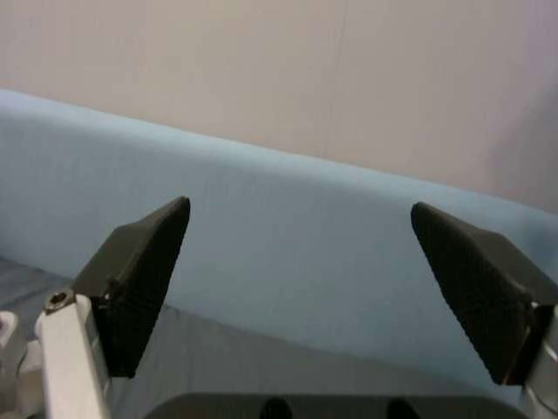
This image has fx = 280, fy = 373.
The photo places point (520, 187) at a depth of seventy-five centimetres.
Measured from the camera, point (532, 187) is seventy-five centimetres away.
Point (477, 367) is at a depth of seventy-six centimetres.
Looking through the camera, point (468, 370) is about seventy-six centimetres away.
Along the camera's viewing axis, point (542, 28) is sixty-eight centimetres out.
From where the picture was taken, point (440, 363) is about seventy-six centimetres away.
